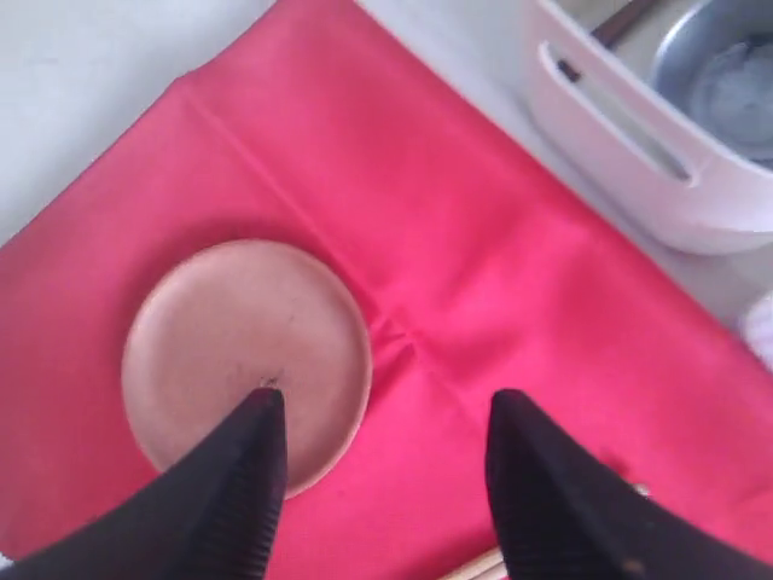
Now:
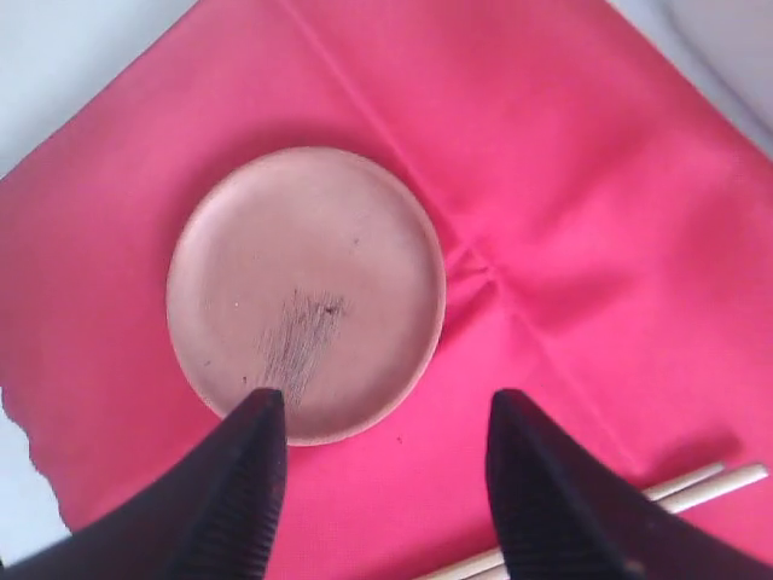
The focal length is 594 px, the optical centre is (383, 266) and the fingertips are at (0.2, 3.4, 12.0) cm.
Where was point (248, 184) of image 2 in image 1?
[191, 275]
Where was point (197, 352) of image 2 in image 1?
[152, 427]
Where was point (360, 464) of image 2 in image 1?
[307, 519]
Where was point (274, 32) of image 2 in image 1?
[205, 141]
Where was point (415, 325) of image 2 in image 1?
[346, 388]
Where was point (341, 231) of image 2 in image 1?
[277, 310]
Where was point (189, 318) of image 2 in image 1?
[143, 396]
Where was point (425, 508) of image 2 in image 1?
[369, 550]
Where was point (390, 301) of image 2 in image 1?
[324, 369]
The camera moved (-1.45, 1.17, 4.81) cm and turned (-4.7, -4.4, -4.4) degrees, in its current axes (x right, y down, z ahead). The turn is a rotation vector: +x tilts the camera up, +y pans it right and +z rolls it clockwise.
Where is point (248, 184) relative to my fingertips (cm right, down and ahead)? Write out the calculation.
Same point in image 1: (191, 275)
Lens distortion: small
Without the rotation = (191, 275) rotated by (4.7, 4.4, 4.4) degrees = (241, 214)
Disparity in y = 214 − 184 = 30 px
Pixels from centre = 214 − 266 = -52 px
Depth = (focal length × move down − pixels from centre × move ahead) ÷ disparity = (594 × 1.17 − (-52) × 4.81) ÷ 30 = (694.98 − (-250.12)) ÷ 30 = 945.1 ÷ 30 = 31.5 cm
Right of the camera = (x − centre x) × depth ÷ focal length = (248 − 383) × 31.5 ÷ 594 = -7.2 cm
Down from the camera = (y − centre y) × depth ÷ focal length = (184 − 266) × 31.5 ÷ 594 = -4.3 cm
Offset = (right, down, depth) − fingertips = (-7.2, -4.3, 31.5) − (0.2, 3.4, 12.0) = (-7.4, -7.7, 19.5) cm
Between the fingers? no
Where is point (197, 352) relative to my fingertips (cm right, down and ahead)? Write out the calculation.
Same point in image 1: (152, 427)
Lens distortion: small
Without the rotation = (152, 427) rotated by (4.7, 4.4, 4.4) degrees = (197, 357)
Disparity in y = 357 − 352 = 5 px, too small to triangulate
Estimated depth ≈ 31.3 cm
Right of the camera = (x − centre x) × depth ÷ focal length = (197 − 383) × 31.3 ÷ 594 = -9.8 cm
Down from the camera = (y − centre y) × depth ÷ focal length = (352 − 266) × 31.3 ÷ 594 = 4.5 cm
Offset = (right, down, depth) − fingertips = (-9.8, 4.5, 31.3) − (0.2, 3.4, 12.0) = (-10.0, 1.1, 19.3) cm
Between the fingers? no
